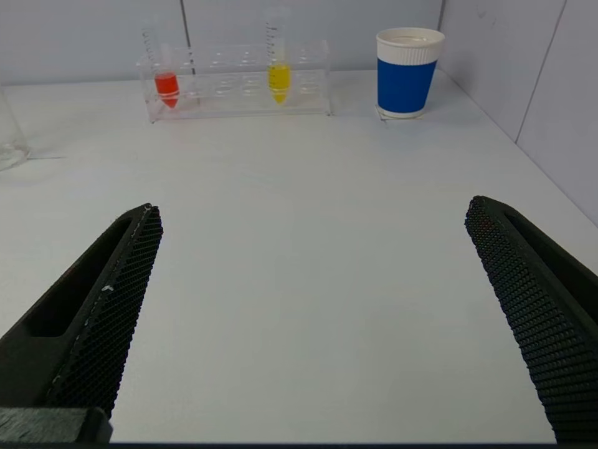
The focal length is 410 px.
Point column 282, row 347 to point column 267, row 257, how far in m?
I get 0.085 m.
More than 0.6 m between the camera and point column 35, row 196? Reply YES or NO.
NO
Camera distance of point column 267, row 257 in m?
I'd estimate 0.317 m.
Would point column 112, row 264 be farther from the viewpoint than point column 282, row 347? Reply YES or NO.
NO
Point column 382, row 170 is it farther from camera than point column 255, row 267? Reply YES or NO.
YES
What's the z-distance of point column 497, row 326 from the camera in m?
0.261 m, roughly.
